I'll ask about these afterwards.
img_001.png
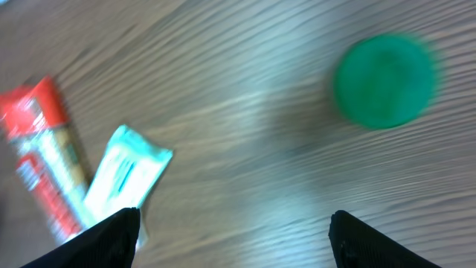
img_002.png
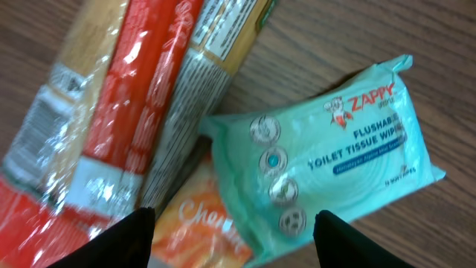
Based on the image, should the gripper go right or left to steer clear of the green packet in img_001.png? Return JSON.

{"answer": "right"}

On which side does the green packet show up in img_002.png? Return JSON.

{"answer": "right"}

